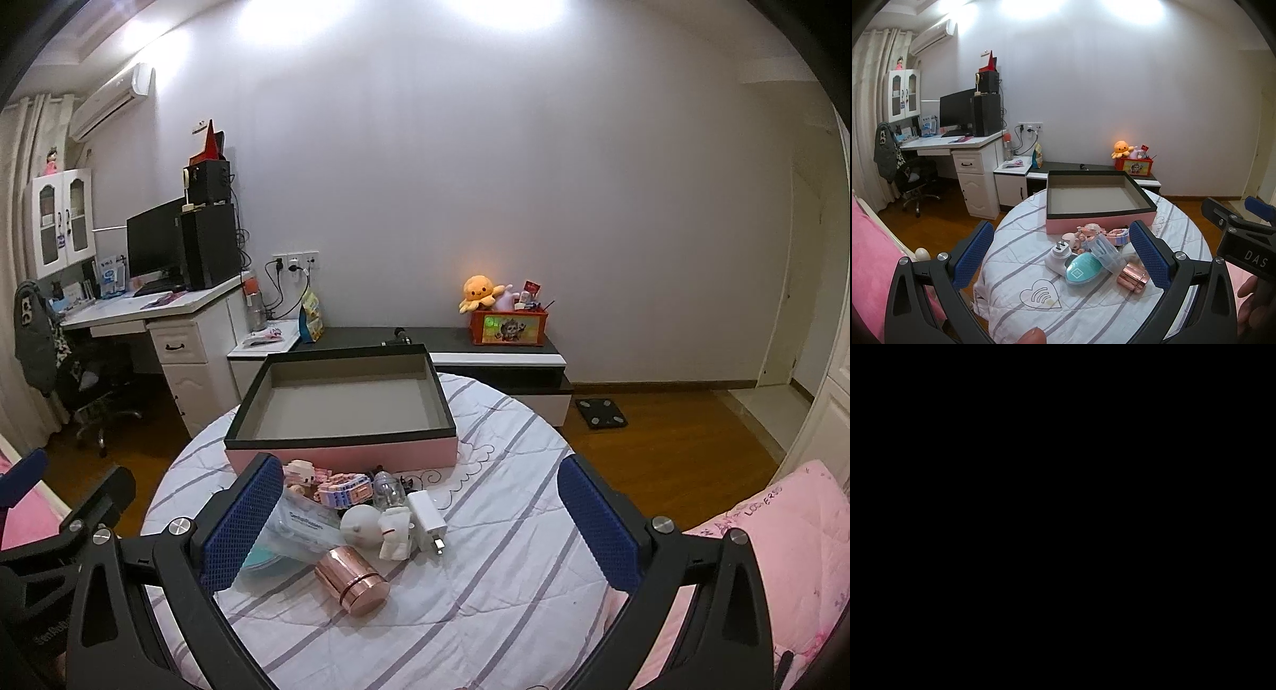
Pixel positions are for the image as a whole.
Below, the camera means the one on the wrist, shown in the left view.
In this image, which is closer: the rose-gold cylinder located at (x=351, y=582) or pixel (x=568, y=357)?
rose-gold cylinder located at (x=351, y=582)
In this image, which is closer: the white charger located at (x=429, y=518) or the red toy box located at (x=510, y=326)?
white charger
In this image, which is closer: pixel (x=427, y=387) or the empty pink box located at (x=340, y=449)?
empty pink box located at (x=340, y=449)
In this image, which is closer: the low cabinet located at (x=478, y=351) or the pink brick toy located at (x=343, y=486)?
pink brick toy
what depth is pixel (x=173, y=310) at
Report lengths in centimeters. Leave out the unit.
101.5
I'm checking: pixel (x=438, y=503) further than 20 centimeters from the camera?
yes
